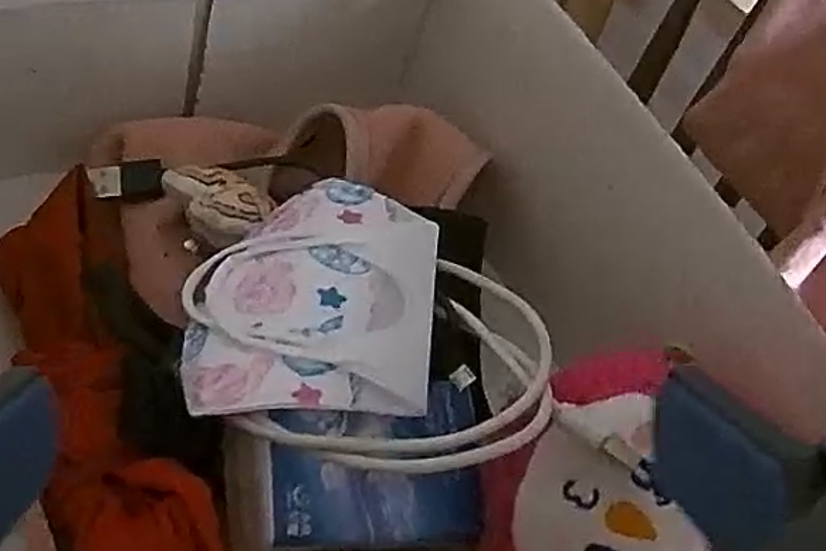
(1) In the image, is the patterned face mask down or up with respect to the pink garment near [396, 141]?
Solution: Down.
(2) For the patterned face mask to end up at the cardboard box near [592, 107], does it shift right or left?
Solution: Right.
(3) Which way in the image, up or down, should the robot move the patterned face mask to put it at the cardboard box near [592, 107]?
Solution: Up.
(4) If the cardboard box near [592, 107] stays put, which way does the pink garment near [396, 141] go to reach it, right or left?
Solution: Right.
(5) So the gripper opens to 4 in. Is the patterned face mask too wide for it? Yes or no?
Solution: No.
